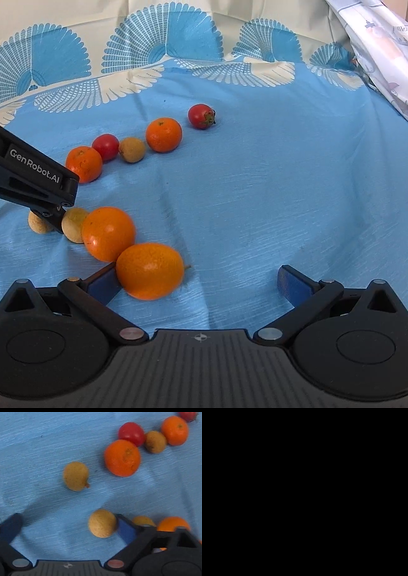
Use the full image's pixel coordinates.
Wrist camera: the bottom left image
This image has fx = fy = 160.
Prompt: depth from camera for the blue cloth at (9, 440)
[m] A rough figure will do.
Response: 0.15 m.

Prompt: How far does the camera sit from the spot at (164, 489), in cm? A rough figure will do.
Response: 17 cm.

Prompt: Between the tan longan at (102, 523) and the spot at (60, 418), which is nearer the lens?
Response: The tan longan at (102, 523).

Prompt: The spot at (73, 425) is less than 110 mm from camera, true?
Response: No.

